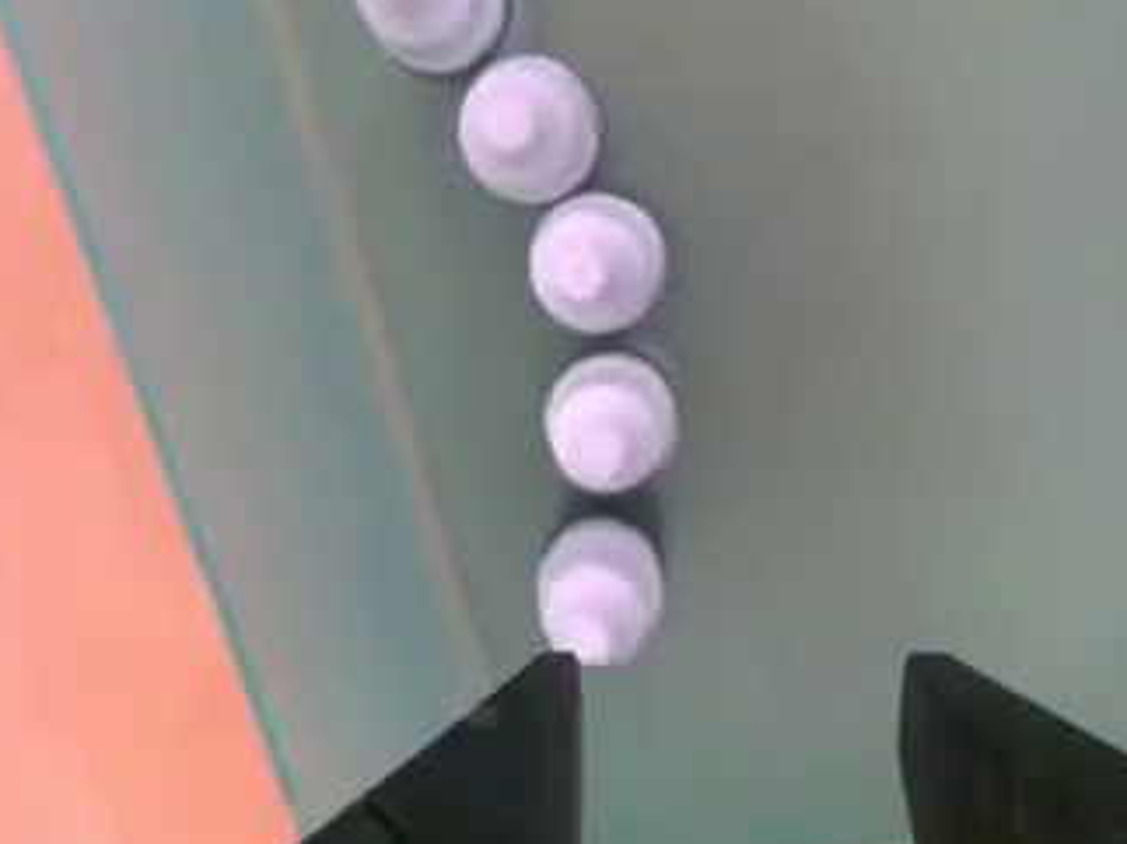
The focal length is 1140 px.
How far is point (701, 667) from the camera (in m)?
0.200
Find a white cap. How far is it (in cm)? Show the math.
Pixel: (603, 246)
Edge pixels: (568, 323), (629, 201)
Apparent size = sqrt((629 - 568)^2 + (323 - 201)^2) = 136 px
Actual size: about 1.7 cm
Distance = focal length * actual size / apparent size = 1140 * 1.7 / 136 = 14.2 cm
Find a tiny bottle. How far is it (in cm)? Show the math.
Pixel: (533, 106)
Edge pixels: (530, 57), (530, 204)
Apparent size = 204 - 57 = 147 px
Actual size: about 1.7 cm
Distance = focal length * actual size / apparent size = 1140 * 1.7 / 147 = 13.2 cm
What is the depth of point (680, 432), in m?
0.187
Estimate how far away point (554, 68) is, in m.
0.138
